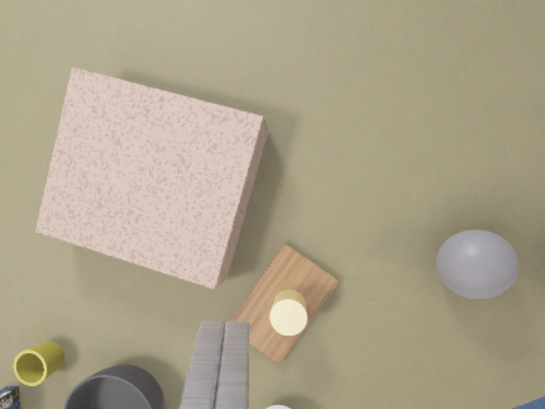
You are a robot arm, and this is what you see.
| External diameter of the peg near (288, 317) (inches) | 1.1 |
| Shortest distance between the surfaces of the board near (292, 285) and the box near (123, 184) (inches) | 1.0 |
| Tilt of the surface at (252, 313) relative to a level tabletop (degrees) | 0 |
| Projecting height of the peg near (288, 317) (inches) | 1.4 |
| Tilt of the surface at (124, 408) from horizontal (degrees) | 0 |
